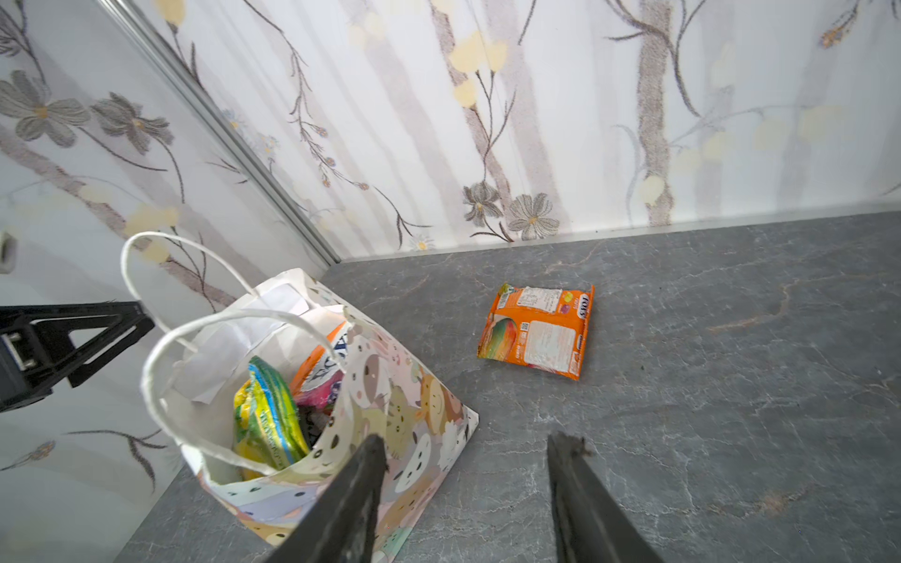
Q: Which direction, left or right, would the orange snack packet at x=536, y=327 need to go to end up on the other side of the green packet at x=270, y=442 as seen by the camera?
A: left
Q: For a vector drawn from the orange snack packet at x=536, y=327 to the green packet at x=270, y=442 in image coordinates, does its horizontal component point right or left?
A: left
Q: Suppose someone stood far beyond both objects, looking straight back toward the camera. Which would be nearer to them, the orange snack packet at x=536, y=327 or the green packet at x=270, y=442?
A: the orange snack packet
